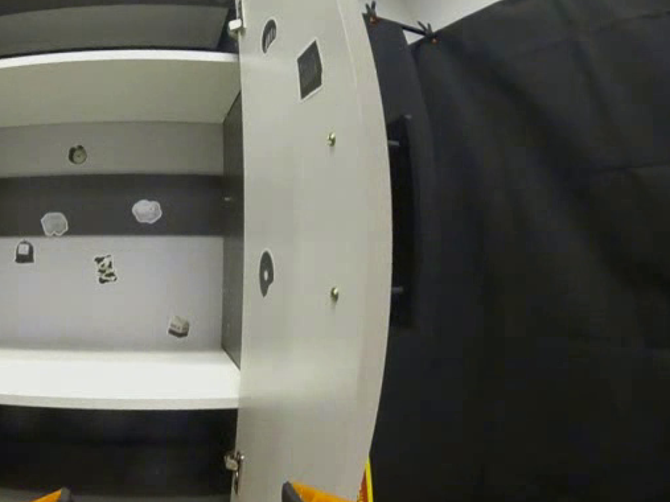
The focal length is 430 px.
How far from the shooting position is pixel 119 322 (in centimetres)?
63.7

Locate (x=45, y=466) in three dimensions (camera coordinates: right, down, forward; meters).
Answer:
(-0.414, 0.383, 0.449)

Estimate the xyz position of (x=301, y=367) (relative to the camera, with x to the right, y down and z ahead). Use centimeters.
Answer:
(-2.0, 9.1, 28.3)

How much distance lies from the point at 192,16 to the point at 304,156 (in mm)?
510

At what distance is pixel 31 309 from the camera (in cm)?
56.7

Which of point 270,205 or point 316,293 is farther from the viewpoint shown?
point 270,205

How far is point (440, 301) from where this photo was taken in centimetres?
115.5

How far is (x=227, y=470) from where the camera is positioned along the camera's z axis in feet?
1.855

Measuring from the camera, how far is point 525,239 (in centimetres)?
102.8

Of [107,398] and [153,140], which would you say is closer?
[107,398]

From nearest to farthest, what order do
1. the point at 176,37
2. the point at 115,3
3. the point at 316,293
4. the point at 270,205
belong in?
the point at 316,293 < the point at 270,205 < the point at 115,3 < the point at 176,37

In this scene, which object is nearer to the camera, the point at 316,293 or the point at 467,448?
the point at 316,293

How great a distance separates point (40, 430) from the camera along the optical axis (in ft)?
1.803

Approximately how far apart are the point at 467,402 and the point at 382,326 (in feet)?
3.309

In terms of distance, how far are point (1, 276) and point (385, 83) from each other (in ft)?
3.697

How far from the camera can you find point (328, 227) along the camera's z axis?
25.9cm

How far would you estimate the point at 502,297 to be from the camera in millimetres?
1054

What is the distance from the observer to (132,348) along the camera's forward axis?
623mm

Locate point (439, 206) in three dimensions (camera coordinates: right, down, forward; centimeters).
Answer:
(31.0, -14.4, 119.0)

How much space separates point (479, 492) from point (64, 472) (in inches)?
41.52

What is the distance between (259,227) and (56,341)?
48.0 cm

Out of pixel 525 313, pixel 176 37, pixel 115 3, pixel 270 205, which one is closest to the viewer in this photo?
pixel 270 205

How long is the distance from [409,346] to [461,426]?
30.2cm
